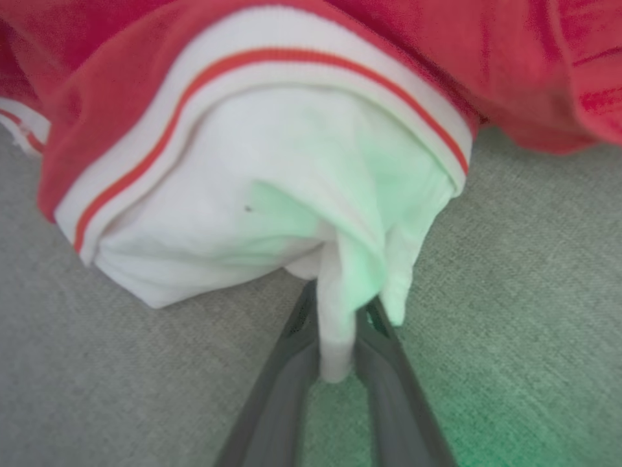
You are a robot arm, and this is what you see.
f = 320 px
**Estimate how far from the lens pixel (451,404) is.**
about 84 mm

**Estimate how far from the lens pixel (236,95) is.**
about 62 mm

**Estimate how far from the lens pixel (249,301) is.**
about 98 mm

